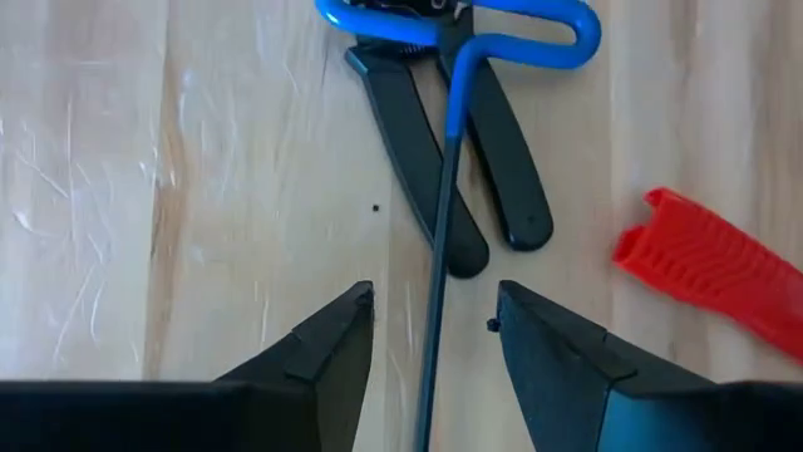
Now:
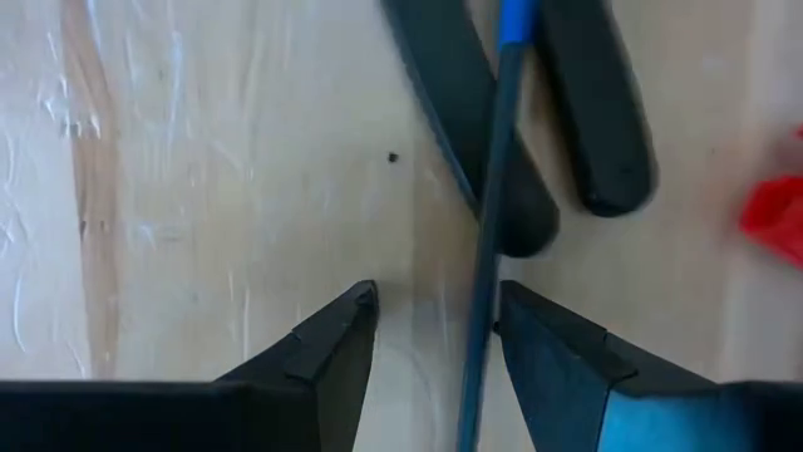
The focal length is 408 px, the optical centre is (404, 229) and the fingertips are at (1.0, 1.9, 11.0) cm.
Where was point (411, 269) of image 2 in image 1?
[387, 288]
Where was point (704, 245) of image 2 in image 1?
[589, 275]
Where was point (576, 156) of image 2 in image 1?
[498, 208]
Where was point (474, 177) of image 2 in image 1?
[430, 220]
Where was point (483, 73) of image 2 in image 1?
[435, 153]
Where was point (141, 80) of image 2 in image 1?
[207, 151]
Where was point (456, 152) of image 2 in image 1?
[417, 203]
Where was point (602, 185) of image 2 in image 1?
[516, 228]
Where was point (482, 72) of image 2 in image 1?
[434, 153]
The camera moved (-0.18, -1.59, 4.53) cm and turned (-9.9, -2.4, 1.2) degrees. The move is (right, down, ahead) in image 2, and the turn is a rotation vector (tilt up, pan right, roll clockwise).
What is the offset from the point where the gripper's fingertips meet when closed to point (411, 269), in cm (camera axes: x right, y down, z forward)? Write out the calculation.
Same point in image 1: (387, 288)
Lens distortion: small
Without the rotation = (387, 288) rotated by (9.9, 2.4, -1.2) degrees = (405, 217)
Disparity in y = 217 - 269 = -52 px
Pixels from centre = 217 - 229 = -12 px
Depth = (focal length · move down - pixels from centre · move ahead) / disparity = (408 · (-1.59) - (-12) · 4.53) / (-52) = (-648.72 - (-54.36)) / (-52) = -594.36 / (-52) = 11.4 cm
Right of the camera = (x - centre x) · depth / focal length = (411 - 404) · 11.4 / 408 = 0.2 cm
Down from the camera = (y - centre y) · depth / focal length = (269 - 229) · 11.4 / 408 = 1.1 cm
Offset = (right, down, depth) - fingertips = (0.2, 1.1, 11.4) - (1.0, 1.9, 11.0) = (-0.8, -0.8, 0.4) cm
Is that point where the fingertips would close? maybe
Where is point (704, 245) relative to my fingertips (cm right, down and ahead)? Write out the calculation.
Same point in image 1: (589, 275)
Lens distortion: small
Without the rotation = (589, 275) rotated by (9.9, 2.4, -1.2) degrees = (610, 200)
Disparity in x = 610 - 704 = -94 px
Pixels from centre = 610 - 404 = 206 px
Depth = (focal length · move right - pixels from centre · move ahead) / disparity = (408 · (-0.18) - 206 · 4.53) / (-94) = (-73.44 - 933.18) / (-94) = -1006.62 / (-94) = 10.7 cm
Right of the camera = (x - centre x) · depth / focal length = (704 - 404) · 10.7 / 408 = 7.9 cm
Down from the camera = (y - centre y) · depth / focal length = (245 - 229) · 10.7 / 408 = 0.4 cm
Offset = (right, down, depth) - fingertips = (7.9, 0.4, 10.7) - (1.0, 1.9, 11.0) = (6.9, -1.5, -0.3) cm
Is that point where the fingertips would close? no
